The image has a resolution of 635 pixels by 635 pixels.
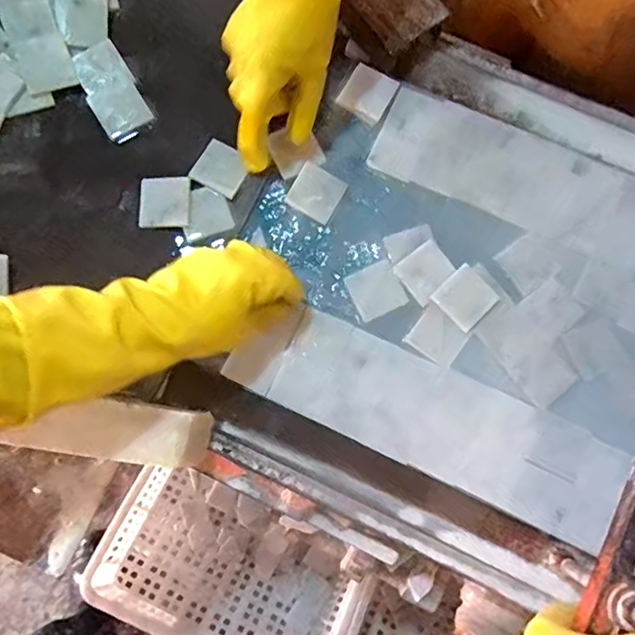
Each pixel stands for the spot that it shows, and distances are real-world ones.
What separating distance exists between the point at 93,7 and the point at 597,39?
485 mm

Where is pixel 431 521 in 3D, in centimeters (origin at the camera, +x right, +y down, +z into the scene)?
(10.3, 18.5, 48.4)

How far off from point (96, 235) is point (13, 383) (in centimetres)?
22.6

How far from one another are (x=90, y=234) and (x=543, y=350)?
0.452 metres

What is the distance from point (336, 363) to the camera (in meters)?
0.513

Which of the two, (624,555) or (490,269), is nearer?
(624,555)

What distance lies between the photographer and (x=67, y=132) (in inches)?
20.72

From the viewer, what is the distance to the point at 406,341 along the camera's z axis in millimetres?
513

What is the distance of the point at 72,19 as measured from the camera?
0.516 m

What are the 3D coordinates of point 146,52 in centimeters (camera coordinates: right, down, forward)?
(-17.2, -26.7, 53.6)

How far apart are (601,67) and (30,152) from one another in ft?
1.897

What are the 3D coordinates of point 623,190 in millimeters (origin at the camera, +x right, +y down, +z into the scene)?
(297, -124, 517)

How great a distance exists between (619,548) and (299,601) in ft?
2.546

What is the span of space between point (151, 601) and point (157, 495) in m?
0.185

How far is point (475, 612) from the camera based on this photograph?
54.3 cm

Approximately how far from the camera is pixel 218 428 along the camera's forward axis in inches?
19.91

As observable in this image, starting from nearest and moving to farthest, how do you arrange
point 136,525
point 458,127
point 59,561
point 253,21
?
point 253,21 → point 59,561 → point 458,127 → point 136,525

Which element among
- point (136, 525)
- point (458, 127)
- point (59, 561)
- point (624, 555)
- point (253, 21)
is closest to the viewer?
point (624, 555)

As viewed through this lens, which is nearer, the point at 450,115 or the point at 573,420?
the point at 573,420

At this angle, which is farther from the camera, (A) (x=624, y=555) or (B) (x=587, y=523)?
(B) (x=587, y=523)

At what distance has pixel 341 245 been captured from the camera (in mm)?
532

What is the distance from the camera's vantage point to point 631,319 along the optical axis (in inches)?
19.86

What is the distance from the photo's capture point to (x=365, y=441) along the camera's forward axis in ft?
1.642
